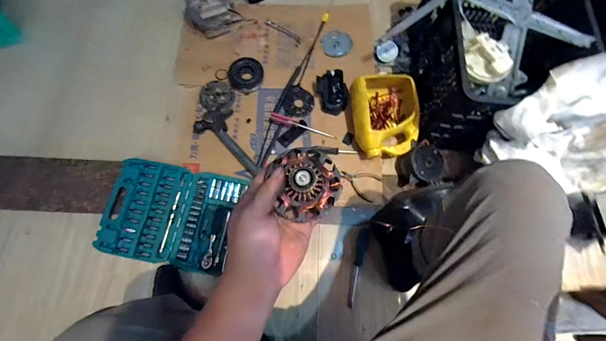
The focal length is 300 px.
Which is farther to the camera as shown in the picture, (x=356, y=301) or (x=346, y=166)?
(x=346, y=166)

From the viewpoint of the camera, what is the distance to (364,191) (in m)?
0.84

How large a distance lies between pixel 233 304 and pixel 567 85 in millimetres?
853

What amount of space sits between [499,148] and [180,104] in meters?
0.88

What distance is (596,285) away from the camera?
0.82 meters

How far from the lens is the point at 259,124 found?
0.91m

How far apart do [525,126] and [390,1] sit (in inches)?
27.01

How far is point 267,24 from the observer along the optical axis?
101.7 cm

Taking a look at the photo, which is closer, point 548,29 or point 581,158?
point 548,29

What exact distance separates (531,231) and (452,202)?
0.10m

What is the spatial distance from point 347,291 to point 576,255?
0.66 metres

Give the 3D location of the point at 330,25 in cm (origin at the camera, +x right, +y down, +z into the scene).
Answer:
(9.3, -48.6, 100.4)

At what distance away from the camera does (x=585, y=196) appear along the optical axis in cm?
80.1

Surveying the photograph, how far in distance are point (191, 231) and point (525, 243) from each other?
70.4 cm

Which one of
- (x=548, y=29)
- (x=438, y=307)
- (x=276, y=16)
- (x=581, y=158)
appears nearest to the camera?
(x=438, y=307)

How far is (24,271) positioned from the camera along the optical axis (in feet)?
2.47

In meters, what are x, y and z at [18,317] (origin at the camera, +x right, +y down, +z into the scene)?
(-0.707, 0.366, 0.744)

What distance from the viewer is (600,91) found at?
0.66 meters

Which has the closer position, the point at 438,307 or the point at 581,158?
the point at 438,307

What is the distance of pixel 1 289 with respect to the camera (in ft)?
2.40

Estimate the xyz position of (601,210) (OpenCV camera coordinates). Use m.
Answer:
(0.756, 0.102, 0.757)

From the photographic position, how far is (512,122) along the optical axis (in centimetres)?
65.2

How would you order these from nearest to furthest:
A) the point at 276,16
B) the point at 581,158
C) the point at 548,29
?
1. the point at 548,29
2. the point at 581,158
3. the point at 276,16
